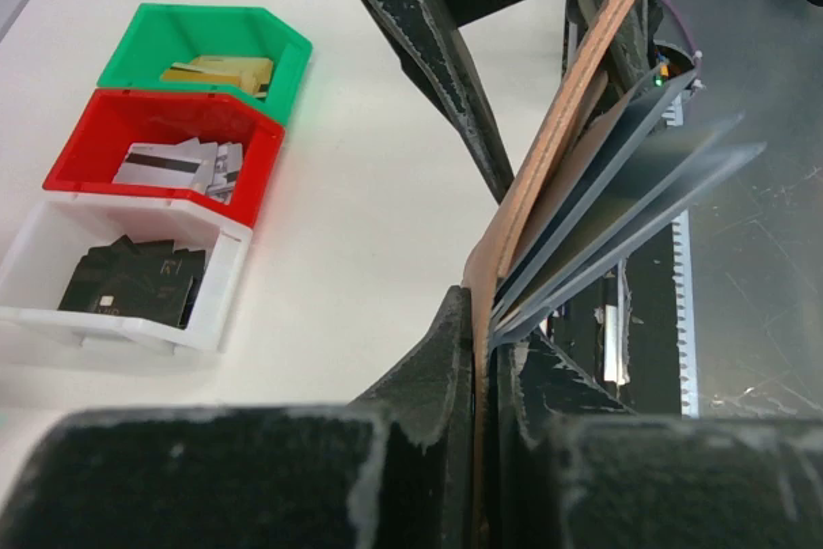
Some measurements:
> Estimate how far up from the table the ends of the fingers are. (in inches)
15 inches
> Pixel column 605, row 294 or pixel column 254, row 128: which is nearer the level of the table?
pixel column 605, row 294
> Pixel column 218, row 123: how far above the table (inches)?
2 inches
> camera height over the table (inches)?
20 inches
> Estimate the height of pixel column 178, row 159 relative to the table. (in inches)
1 inch
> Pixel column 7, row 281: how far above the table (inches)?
3 inches
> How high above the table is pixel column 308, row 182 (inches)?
0 inches
